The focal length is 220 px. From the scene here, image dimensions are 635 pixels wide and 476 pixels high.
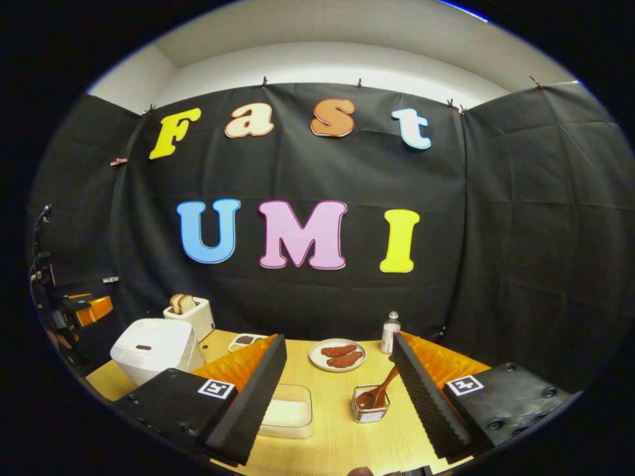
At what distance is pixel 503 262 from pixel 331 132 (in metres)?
0.99

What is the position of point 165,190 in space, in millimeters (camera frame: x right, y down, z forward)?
(-750, -265, 824)

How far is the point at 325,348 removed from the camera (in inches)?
27.08

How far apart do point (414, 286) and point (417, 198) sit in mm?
444

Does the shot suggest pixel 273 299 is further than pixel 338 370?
Yes

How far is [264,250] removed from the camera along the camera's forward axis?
86.5 centimetres

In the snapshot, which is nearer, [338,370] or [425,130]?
[338,370]

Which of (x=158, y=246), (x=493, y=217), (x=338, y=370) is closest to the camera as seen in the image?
(x=338, y=370)

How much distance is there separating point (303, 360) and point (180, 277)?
0.69m

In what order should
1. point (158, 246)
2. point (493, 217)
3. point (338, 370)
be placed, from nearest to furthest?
1. point (338, 370)
2. point (493, 217)
3. point (158, 246)

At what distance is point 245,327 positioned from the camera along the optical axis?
88.6 centimetres

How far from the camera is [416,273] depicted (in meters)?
0.85

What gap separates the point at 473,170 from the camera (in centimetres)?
81.8

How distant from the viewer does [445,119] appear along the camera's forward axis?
0.85 m

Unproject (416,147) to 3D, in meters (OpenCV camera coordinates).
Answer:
(0.457, -0.495, 0.851)

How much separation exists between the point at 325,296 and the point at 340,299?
2.50 inches

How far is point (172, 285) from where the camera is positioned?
0.84 m

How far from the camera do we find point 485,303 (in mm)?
670

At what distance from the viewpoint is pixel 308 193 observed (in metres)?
0.85

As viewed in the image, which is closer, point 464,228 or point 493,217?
point 493,217

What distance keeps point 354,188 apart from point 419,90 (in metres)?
0.92

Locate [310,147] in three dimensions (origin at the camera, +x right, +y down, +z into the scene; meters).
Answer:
(-0.038, -0.443, 0.846)

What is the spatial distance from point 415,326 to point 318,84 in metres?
1.47
